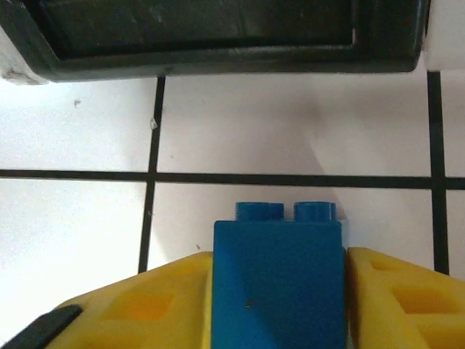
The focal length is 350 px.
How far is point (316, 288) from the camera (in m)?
0.078
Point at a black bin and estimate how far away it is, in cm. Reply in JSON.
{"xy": [212, 24], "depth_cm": 9.1}
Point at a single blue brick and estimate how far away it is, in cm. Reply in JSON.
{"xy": [276, 296], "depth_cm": 7.9}
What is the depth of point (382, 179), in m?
0.108
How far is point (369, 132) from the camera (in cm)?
11.1
